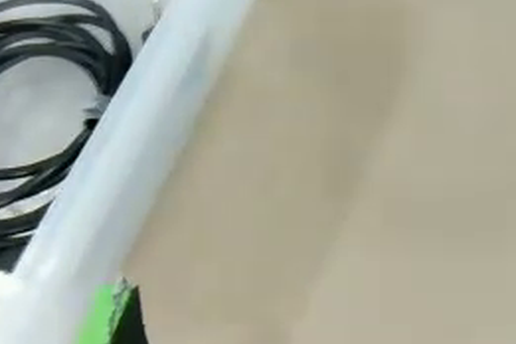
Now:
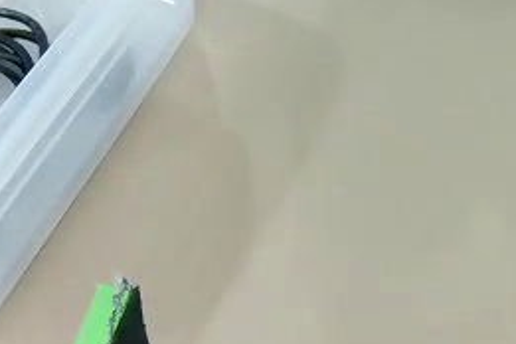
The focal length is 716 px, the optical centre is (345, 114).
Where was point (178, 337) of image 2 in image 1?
[283, 307]
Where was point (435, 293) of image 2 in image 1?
out of view
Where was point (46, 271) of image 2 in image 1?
[144, 255]
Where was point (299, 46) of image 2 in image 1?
[365, 7]
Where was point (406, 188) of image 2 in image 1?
[484, 144]
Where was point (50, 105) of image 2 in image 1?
[146, 104]
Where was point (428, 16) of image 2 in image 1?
out of view
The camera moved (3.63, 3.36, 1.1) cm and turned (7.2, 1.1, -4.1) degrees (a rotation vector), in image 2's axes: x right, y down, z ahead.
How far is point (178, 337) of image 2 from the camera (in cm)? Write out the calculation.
In image 1: (283, 307)
Lens distortion: too large to triangulate
Estimated depth ≈ 35.2 cm
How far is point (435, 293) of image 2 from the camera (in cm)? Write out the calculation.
In image 1: out of view, so can't triangulate
Estimated depth ≈ 36.5 cm
